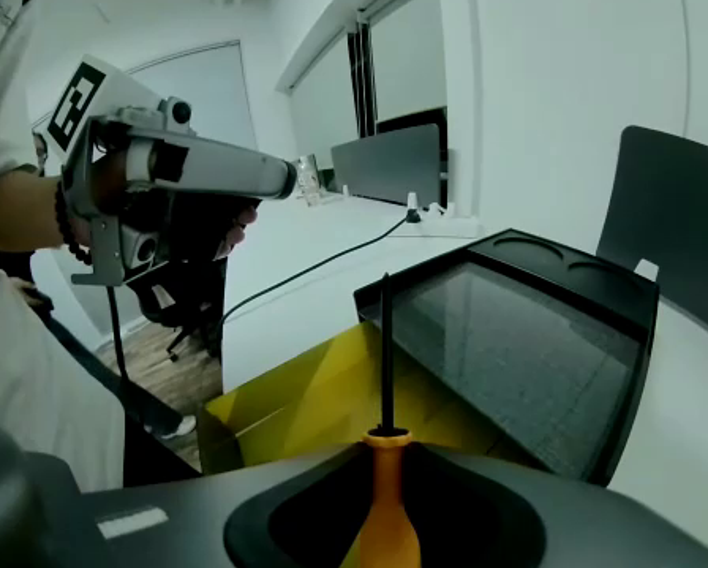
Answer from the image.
Find the distance between the screwdriver located at [381, 535] and the camera. Report lengths in inches. Use a full sentence.
The screwdriver located at [381, 535] is at a depth of 3.1 inches.
What's the range from the camera to the spot at [327, 356] (inches)? Use a full sentence.
The camera depth at the spot at [327, 356] is 8.0 inches.
How far would I have to move to get from the screwdriver located at [381, 535] to the spot at [337, 328] in a straight line (inches)? Use a full sentence.
Measured in 3D, the distance from the screwdriver located at [381, 535] to the spot at [337, 328] is 8.8 inches.
Distance of the spot at [460, 287] from the lens (inches)? Use a full sentence.
From where the picture was taken, the spot at [460, 287] is about 8.3 inches away.
Check if the spot at [247, 478] is closer to camera than the spot at [463, 325].
Yes.
please estimate depth for the spot at [519, 225]
Report lengths in inches. Use a full sentence.
Relative to the camera, the spot at [519, 225] sits at a depth of 20.6 inches.
From the camera, how far is the spot at [337, 328] (inches)? Use a full sentence.
The camera depth at the spot at [337, 328] is 11.4 inches.
What is the Euclidean distance between the spot at [343, 326] and the spot at [519, 225] (inches)? Use a full sentence.
As the crow flies, the spot at [343, 326] to the spot at [519, 225] is 20.8 inches.
